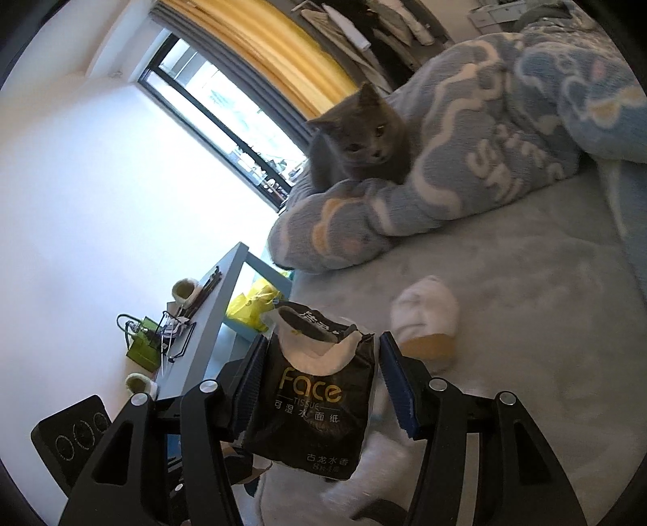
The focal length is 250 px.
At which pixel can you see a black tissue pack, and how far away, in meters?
[311,401], 0.090 meters

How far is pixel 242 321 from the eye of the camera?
129.0 cm

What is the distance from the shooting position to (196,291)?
777 mm

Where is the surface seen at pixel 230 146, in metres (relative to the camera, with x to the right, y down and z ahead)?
(-0.888, -1.216, 2.039)

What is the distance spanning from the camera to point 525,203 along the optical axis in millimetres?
208

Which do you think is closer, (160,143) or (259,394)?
(259,394)

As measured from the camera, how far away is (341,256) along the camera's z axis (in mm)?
322

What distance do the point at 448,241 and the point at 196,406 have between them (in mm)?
285

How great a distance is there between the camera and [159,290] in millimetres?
1056

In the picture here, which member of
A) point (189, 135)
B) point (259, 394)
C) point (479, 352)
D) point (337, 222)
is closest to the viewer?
point (259, 394)

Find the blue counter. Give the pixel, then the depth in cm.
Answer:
[213, 315], 66.5 cm

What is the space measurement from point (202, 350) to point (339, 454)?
2.016 feet

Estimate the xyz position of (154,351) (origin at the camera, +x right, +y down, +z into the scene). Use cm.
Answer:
(-67.1, 31.1, 78.7)

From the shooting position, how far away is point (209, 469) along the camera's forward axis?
0.132ft

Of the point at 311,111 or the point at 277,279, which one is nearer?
the point at 277,279

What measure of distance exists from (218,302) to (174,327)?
243 mm

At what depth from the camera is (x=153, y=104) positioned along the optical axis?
1.520m

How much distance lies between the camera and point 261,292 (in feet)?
4.318

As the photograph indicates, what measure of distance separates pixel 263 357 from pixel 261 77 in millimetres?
1953
